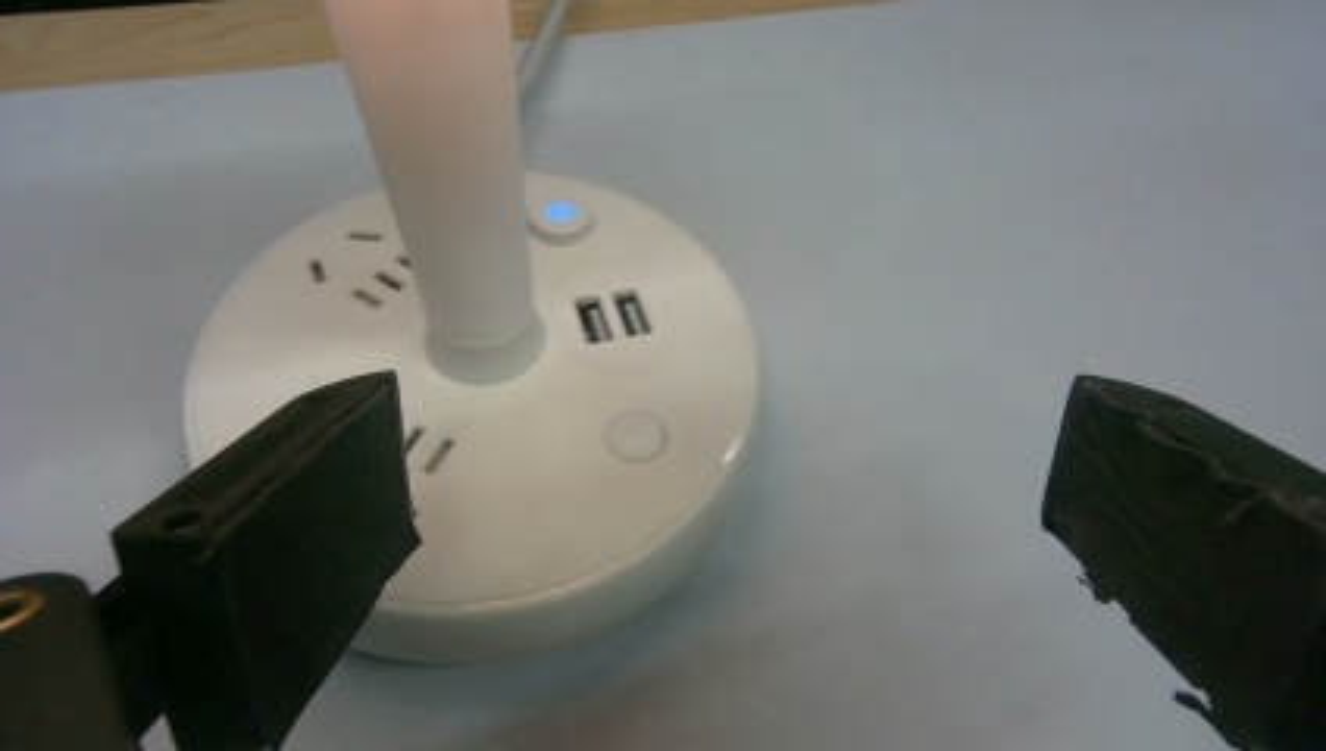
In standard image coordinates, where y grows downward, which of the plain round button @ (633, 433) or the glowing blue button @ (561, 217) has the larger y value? the plain round button
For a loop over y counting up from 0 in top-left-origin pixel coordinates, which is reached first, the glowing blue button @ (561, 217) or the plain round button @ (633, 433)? the glowing blue button
